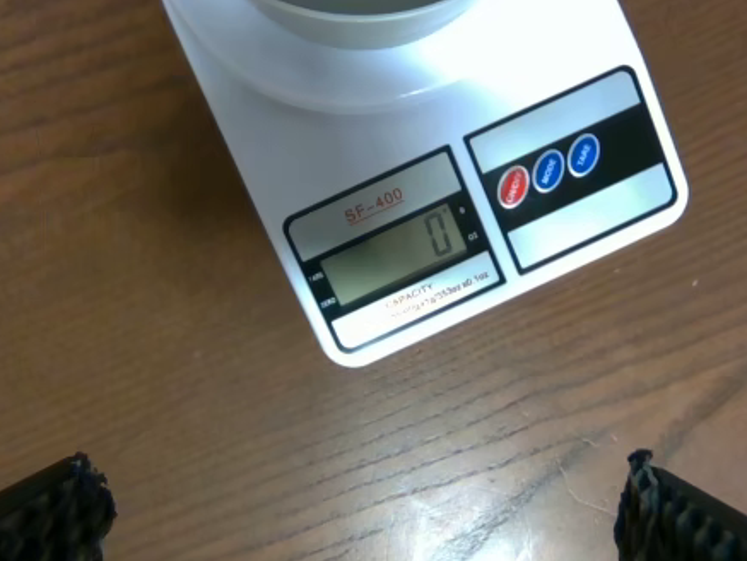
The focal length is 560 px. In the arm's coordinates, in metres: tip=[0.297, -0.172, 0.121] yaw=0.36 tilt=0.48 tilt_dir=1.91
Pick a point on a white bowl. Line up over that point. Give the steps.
White bowl: at (342, 19)
Where the gripper would land: (360, 392)
Offset right in the image ≈ -0.006 m
Offset up in the image ≈ 0.105 m
Image right, in the arm's axes = (cos(yaw), sin(yaw)) = (cos(0.36), sin(0.36)) = (0.936, 0.352)
Image up, in the arm's axes = (-sin(yaw), cos(yaw)) = (-0.352, 0.936)
Move = offset right × image right + offset up × image up = -0.006 × (0.936, 0.352) + 0.105 × (-0.352, 0.936) = (-0.043, 0.096) m
Target = tip + move = (0.297, -0.172) + (-0.043, 0.096) = (0.254, -0.076) m
Length of the move = √((-0.043)² + 0.096²) = 0.105 m
Lined up before moving (within 0.02 m)? 0.105 ≥ 0.02, so no
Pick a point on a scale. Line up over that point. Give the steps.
Scale: at (457, 158)
Where the gripper would land: (360, 392)
Offset right in the image ≈ 0.033 m
Offset up in the image ≈ 0.089 m
Image right, in the arm's axes = (cos(yaw), sin(yaw)) = (cos(0.36), sin(0.36)) = (0.936, 0.352)
Image up, in the arm's axes = (-sin(yaw), cos(yaw)) = (-0.352, 0.936)
Move = offset right × image right + offset up × image up = 0.033 × (0.936, 0.352) + 0.089 × (-0.352, 0.936) = (0.000, 0.095) m
Target = tip + move = (0.297, -0.172) + (0.000, 0.095) = (0.297, -0.077) m
Length of the move = √(0.000² + 0.095²) = 0.095 m
Lined up before moving (within 0.02 m)? 0.095 ≥ 0.02, so no
